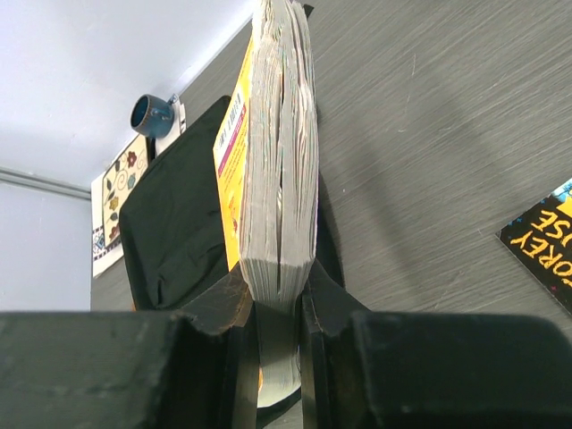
Where along the depth axis is point <411, 22>, counting from the camera? Roughly is fine. Don't use digits.
Answer:
Four hundred twelve millimetres.
Tell me if point <450, 206> is farther away than the thick orange-covered book at <281, 143>. True or false?
Answer:
True.
Let me know whether point <124, 51> is farther from the camera than 410 millimetres. True or false?
Answer:
True.
Is point <480, 45> less than 500 millimetres from the camera? True or false?
Answer:
True.
Point <534, 220> is how far from the camera? Roughly is fine. Don't use digits.
Answer:
Two hundred seventy-seven millimetres.
What's the camera depth reading for point <165, 152>? Roughly is fine. Don't use digits.
Answer:
Five hundred sixty-five millimetres.
How far is it from the thick orange-covered book at <281, 143> over to point <164, 210>? Roughly is fine. Don't use digits.
Answer:
Four hundred eighty-nine millimetres.
Check whether the distance from the camera to point <164, 210> exceeds 1000 millimetres. True or false?
Answer:
False.
